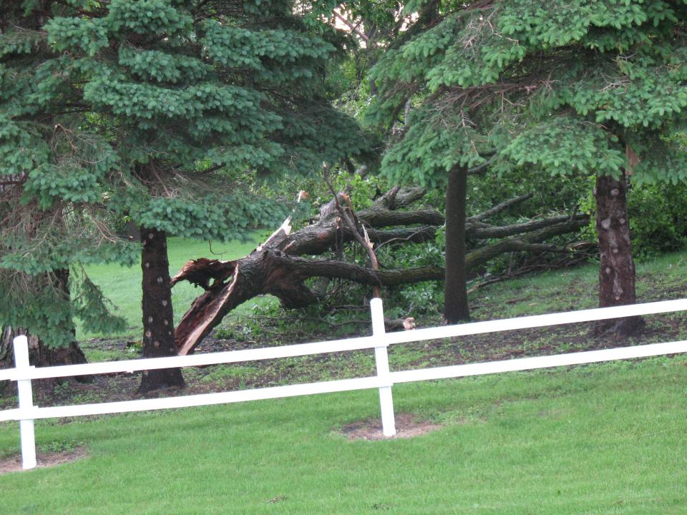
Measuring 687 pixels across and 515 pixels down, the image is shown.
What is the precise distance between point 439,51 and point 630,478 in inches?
279

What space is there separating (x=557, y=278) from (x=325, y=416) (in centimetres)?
1425

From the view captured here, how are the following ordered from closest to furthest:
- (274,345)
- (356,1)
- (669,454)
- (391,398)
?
1. (669,454)
2. (391,398)
3. (356,1)
4. (274,345)

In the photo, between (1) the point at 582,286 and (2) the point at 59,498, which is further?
(1) the point at 582,286

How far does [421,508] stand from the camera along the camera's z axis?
10.7 m

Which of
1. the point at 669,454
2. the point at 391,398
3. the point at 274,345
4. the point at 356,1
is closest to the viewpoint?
the point at 669,454

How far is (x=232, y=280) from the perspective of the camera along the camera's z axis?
22.6 metres

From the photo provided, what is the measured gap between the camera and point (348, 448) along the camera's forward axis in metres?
13.7

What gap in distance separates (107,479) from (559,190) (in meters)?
20.7

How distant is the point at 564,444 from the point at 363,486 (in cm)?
188

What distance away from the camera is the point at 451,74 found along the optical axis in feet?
48.0

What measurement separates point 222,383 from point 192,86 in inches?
253

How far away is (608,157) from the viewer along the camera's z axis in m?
14.0

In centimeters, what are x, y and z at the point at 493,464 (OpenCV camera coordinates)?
(122, 168, 1223)

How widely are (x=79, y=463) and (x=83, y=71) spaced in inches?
150

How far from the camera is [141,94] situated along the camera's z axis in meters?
14.8

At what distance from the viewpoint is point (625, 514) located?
9.69 meters

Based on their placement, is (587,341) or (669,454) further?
(587,341)

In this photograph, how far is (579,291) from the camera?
26344 millimetres

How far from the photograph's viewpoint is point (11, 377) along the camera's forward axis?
14.1 metres

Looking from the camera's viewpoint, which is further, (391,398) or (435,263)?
(435,263)

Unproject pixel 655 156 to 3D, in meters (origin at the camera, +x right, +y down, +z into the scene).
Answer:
(3.10, -1.01, 14.98)

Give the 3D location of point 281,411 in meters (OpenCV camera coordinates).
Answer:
(-0.68, 1.71, 16.66)
